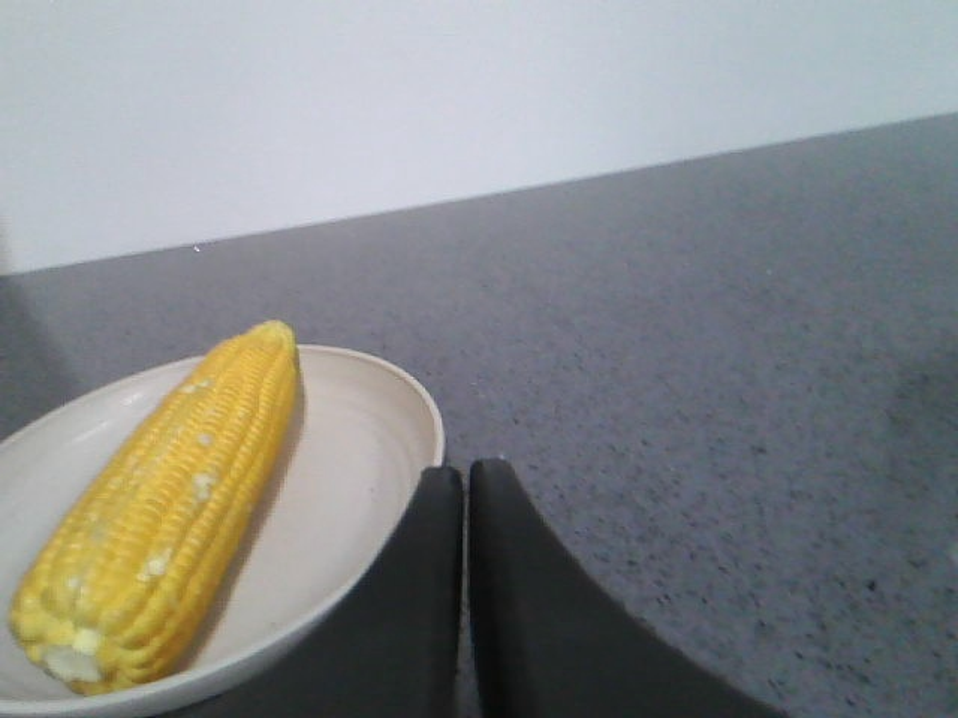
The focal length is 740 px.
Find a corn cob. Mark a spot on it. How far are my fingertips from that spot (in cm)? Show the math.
Where the fingertips would meet: pixel (463, 510), depth ≈ 12.0 cm
Corn cob: pixel (111, 605), depth ≈ 20.5 cm
Forward = object depth - fingertip depth = 20.5 - 12.0 = 8.5 cm
Right of the fingertips ≈ -9.6 cm
Down from the fingertips ≈ 4.7 cm
Distance = sqrt(forward^2 + right^2 + down^2) = sqrt(8.5^2 + (-9.6)^2 + 4.7^2) = 13.7 cm
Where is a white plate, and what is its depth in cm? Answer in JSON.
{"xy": [367, 437], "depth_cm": 30.1}
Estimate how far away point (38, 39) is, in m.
0.54
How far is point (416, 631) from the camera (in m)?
0.07
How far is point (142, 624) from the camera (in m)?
0.21
